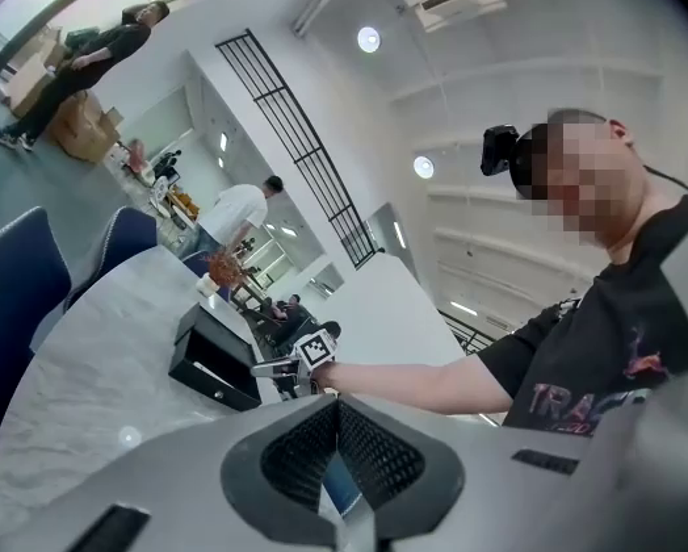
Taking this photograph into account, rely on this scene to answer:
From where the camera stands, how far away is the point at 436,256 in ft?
21.505

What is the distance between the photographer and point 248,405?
405 millimetres

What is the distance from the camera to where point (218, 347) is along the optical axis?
448mm

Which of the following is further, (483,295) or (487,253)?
(483,295)

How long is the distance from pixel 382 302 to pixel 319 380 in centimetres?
355.5

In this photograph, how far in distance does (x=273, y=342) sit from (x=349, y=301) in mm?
1772

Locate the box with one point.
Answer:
[215,358]

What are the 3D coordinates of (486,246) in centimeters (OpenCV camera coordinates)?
(379.0, -85.2, 473.4)

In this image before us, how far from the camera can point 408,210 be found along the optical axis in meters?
5.453

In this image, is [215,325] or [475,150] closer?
[215,325]

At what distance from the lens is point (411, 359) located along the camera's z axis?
275.9cm

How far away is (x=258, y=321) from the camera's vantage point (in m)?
2.225

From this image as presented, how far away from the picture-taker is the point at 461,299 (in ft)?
21.214

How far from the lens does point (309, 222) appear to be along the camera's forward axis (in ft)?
14.168

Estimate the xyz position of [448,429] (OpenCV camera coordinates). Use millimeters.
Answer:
(44, 61, 62)

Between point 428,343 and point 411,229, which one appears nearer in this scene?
point 428,343

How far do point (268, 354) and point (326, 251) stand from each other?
2.665m

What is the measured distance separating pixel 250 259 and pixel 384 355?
16.486 ft
